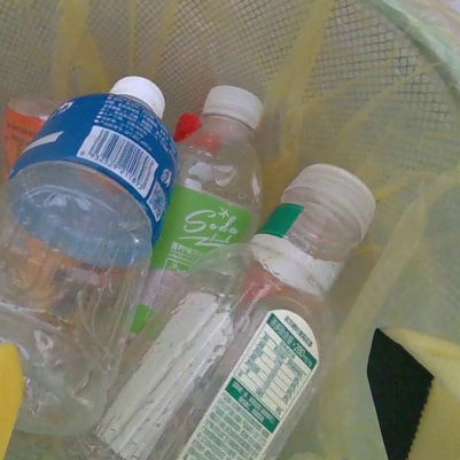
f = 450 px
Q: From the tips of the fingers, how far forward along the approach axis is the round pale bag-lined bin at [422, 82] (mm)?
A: roughly 96 mm
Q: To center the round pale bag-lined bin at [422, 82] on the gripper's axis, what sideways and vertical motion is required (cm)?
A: right: 8.3 cm / up: 3.5 cm
